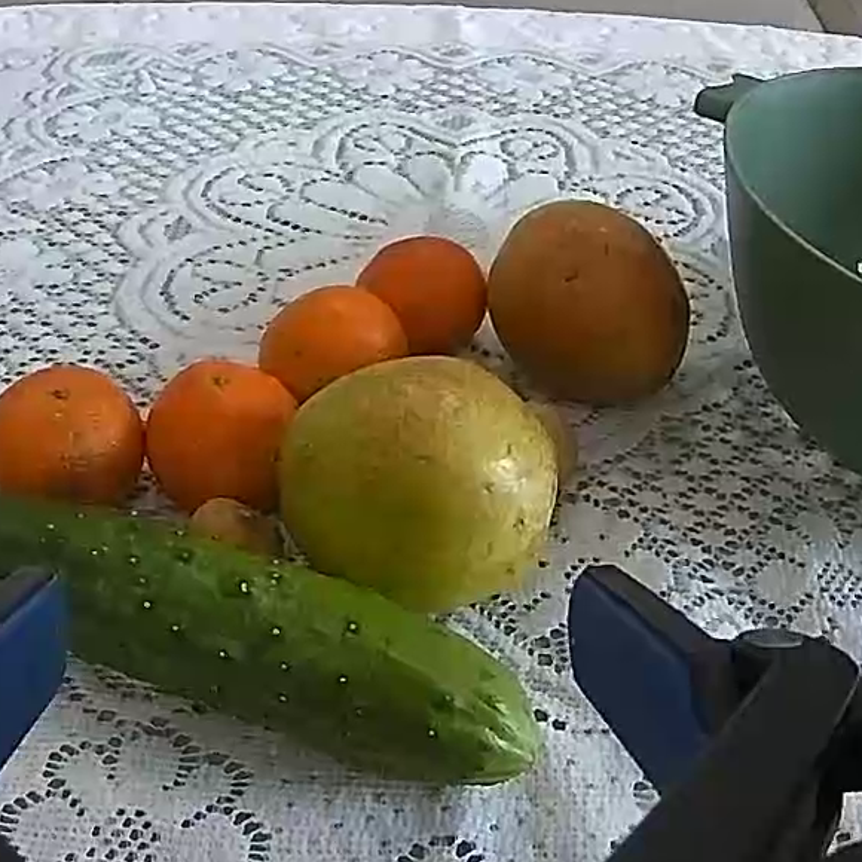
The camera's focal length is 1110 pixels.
Query: Interpolating halfway from the large brownish-orange fruit at pixel (587,293) toward the green cucumber, is the new point to the right or left of where you started?
A) right
B) left
Result: B
Query: Which direction, left or right as seen in the image, should the green cucumber be nudged to get it farther from the large brownish-orange fruit at pixel (587,293)?
A) left
B) right
Result: A
Query: If pixels are streamed from the bottom row upward, does the green cucumber arrive before the large brownish-orange fruit at pixel (587,293)?
A) yes
B) no
Result: A
Query: Plotting raw top-origin pixel (x, y) centers on a standard y-up chart, which point sits nearer the chart's bottom, the green cucumber or the large brownish-orange fruit at pixel (587,293)?
A) the large brownish-orange fruit
B) the green cucumber
Result: A
